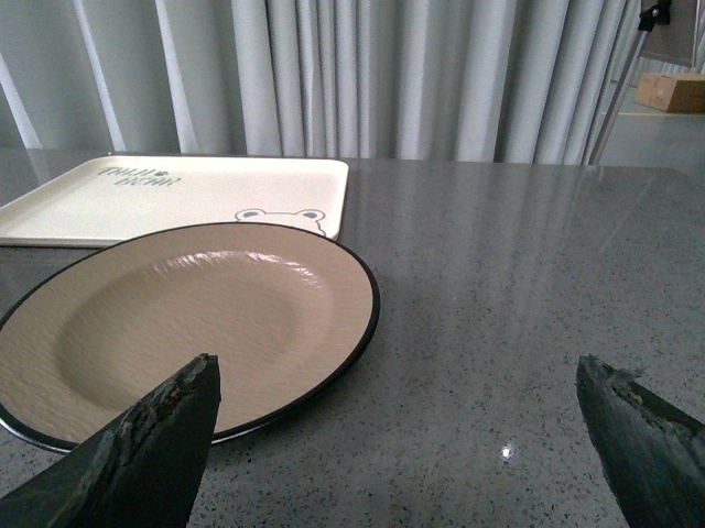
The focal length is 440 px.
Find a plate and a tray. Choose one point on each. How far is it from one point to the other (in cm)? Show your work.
Plate: pixel (165, 318), depth ≈ 30.6 cm
Tray: pixel (165, 199), depth ≈ 54.5 cm
Offset across the image ≈ 15.9 cm
Depth offset = 54.5 - 30.6 = 23.9 cm
Total distance = sqrt(offset across the image^2 + depth offset^2) = sqrt(15.9^2 + 23.9^2) = 28.7 cm
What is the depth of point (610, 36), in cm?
59.0
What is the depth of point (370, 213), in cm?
51.6
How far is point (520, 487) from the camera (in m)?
0.219
